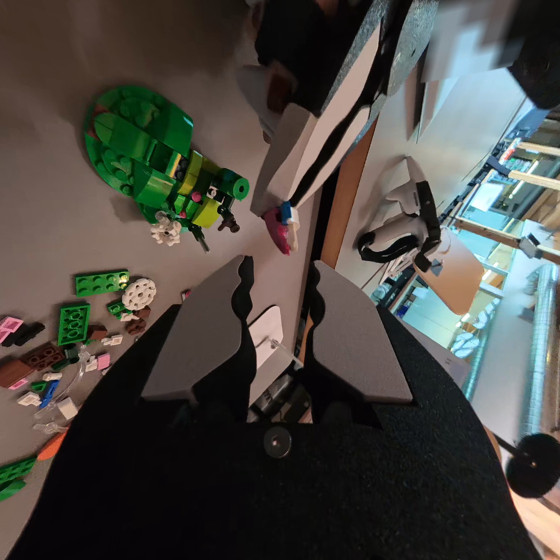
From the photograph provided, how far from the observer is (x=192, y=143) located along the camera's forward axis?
17.2cm

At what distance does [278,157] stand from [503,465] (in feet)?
12.93

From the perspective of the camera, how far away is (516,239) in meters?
4.46

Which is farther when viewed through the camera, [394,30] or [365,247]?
[365,247]

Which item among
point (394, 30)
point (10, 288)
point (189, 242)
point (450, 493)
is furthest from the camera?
point (189, 242)

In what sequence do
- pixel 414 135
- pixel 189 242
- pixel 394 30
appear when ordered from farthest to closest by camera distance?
pixel 414 135, pixel 189 242, pixel 394 30

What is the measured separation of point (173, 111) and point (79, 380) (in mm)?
222

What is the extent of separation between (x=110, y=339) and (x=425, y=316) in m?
5.47

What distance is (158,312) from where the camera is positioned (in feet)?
0.75

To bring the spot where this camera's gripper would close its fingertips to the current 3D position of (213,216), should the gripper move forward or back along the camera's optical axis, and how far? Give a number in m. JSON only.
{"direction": "forward", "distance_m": 0.047}

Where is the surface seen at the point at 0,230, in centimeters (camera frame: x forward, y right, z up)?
(12.2, -14.5, 2.6)

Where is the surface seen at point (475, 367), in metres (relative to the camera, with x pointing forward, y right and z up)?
(4.092, 3.411, -1.521)

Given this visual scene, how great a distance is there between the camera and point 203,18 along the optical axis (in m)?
0.14

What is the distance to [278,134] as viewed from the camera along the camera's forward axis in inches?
4.26

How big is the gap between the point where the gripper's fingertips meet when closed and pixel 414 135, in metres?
0.37

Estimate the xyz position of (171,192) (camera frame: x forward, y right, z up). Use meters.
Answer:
(0.169, -0.078, 0.063)

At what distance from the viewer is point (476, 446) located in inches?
2.07

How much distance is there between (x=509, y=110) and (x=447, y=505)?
5.995 feet

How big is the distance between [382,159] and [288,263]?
0.632 feet

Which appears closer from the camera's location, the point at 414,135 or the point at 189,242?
the point at 189,242

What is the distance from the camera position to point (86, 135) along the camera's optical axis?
125 mm

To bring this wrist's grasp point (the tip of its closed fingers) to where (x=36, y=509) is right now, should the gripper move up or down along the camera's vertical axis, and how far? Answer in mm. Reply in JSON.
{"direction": "down", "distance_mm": 53}

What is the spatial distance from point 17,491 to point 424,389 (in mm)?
350

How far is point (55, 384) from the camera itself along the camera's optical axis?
182 mm

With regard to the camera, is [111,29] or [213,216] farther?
[213,216]

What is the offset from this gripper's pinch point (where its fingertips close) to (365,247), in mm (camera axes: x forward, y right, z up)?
(291, 157, 51)

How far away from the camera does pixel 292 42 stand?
0.10 m
